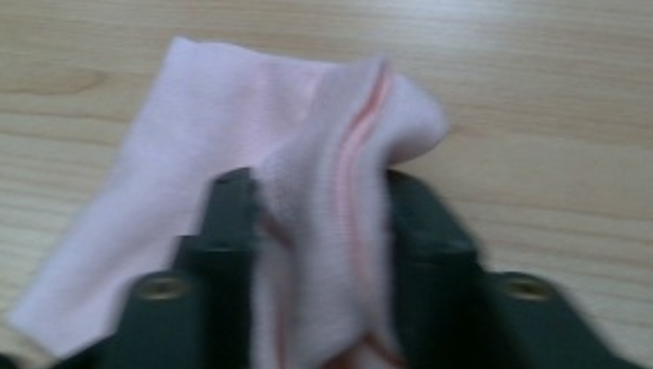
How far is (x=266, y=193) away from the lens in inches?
3.36

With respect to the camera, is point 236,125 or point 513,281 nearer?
point 513,281

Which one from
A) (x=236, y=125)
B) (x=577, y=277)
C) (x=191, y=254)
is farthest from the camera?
(x=577, y=277)

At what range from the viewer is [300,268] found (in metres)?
0.079

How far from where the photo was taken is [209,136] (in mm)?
93

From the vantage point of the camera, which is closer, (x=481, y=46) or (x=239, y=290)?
(x=239, y=290)

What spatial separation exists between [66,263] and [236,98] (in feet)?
0.143

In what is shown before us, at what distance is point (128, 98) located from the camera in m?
0.133

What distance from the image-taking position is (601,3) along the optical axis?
0.155 meters

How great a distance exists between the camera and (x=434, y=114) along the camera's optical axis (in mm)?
91

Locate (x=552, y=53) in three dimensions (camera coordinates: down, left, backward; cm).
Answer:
(-3.7, -6.3, -14.5)

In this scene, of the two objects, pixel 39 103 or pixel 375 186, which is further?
pixel 39 103

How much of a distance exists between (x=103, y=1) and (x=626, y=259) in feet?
0.528

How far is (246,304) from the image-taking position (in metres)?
0.069

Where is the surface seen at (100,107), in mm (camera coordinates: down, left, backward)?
(-22, 63, -132)

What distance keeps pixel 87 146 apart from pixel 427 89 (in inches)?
3.66

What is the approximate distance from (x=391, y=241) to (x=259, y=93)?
39 mm

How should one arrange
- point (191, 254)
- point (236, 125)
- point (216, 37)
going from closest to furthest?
point (191, 254) → point (236, 125) → point (216, 37)

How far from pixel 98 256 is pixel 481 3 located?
0.428 ft

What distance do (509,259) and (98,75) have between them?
11.9cm

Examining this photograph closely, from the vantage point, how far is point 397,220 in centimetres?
7.7

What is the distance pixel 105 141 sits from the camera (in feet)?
0.415

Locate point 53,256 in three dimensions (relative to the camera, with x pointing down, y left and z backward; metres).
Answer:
(0.016, 0.059, -0.101)
